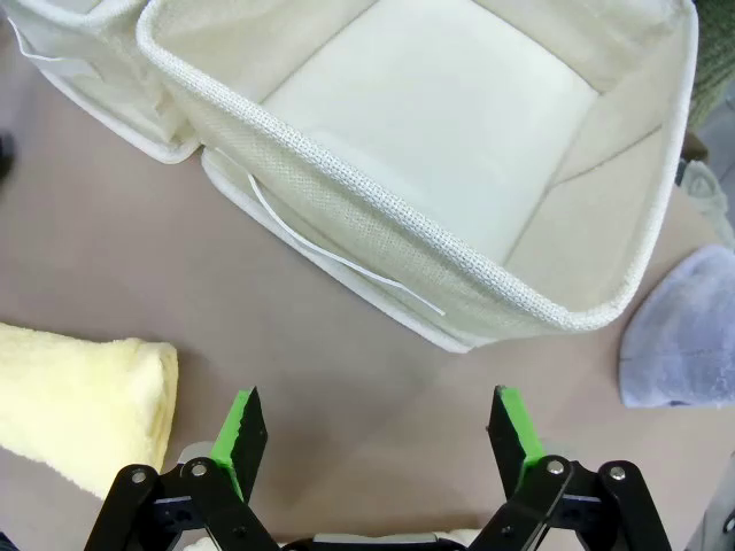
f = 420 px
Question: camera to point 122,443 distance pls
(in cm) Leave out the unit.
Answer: 15.4

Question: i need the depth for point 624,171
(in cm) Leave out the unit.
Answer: 17.9

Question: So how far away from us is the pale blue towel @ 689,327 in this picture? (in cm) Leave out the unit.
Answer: 20.1

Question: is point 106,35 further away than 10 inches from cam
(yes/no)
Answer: no

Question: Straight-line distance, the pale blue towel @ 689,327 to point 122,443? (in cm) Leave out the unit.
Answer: 31.4

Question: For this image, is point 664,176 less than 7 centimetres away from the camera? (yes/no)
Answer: no

